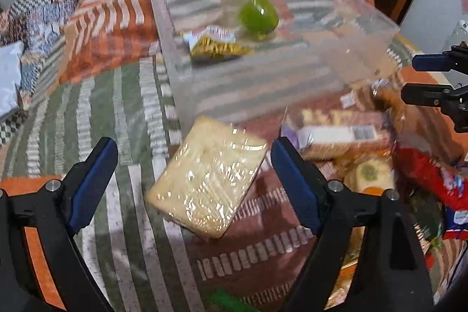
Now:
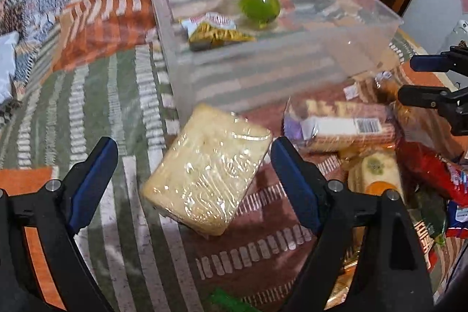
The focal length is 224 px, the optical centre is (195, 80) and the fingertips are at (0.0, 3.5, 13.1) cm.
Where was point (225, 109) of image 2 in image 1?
[225, 120]
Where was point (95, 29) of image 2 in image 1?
[100, 42]
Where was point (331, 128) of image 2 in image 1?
[326, 137]
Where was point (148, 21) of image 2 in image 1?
[151, 34]
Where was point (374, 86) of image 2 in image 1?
[370, 94]
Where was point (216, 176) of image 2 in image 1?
[215, 183]
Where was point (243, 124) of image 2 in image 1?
[241, 135]
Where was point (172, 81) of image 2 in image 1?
[174, 93]
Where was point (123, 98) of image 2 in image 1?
[128, 110]
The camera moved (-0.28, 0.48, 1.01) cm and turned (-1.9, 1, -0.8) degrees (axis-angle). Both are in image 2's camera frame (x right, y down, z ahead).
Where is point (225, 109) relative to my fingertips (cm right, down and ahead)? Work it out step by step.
Match in image 1: (225, 120)
Lens distortion: small
With the camera's turn undone = (225, 120) rotated by (1.9, -1, 0.8) degrees = (220, 113)
Parallax in x = 220 − 225 = -5 px, too small to triangulate
Depth by eye ≈ 18.2 cm
Right of the camera = (x − centre x) × depth / focal length = (225 − 195) × 18.2 / 224 = 2.4 cm
Down from the camera = (y − centre y) × depth / focal length = (109 − 80) × 18.2 / 224 = 2.4 cm
From the fingertips = (right, down, depth) − fingertips = (2.4, 2.4, 18.2) − (0.0, 3.5, 13.1) = (2.4, -1.1, 5.1) cm
Between the fingers? no
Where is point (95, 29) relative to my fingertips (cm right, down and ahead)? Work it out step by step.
Match in image 1: (100, 42)
Lens distortion: too large to triangulate
Depth by eye ≈ 28.7 cm
Right of the camera ≈ -14.1 cm
Down from the camera ≈ -7.2 cm
From the fingertips = (right, down, depth) − fingertips = (-14.1, -7.2, 28.7) − (0.0, 3.5, 13.1) = (-14.1, -10.7, 15.6) cm
Between the fingers? no
